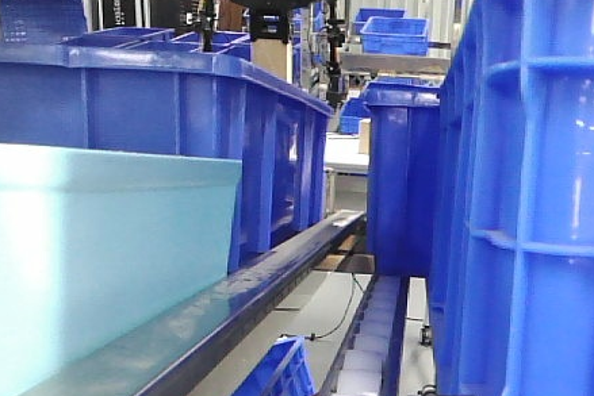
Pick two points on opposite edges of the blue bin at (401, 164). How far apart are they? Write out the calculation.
Actual size ≈ 18.8 cm
Endpoints: (401, 84), (401, 275)
Apparent size = 275 - 84 = 191 px
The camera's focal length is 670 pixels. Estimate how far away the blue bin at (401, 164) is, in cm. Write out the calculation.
Distance = focal length * actual size / apparent size = 670 * 18.8 / 191 = 65.9 cm
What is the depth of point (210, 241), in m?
0.462
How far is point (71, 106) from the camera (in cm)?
49.3
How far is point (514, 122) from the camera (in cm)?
20.2
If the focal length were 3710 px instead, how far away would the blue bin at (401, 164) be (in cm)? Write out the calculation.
Distance = focal length * actual size / apparent size = 3710 * 18.8 / 191 = 365.2 cm
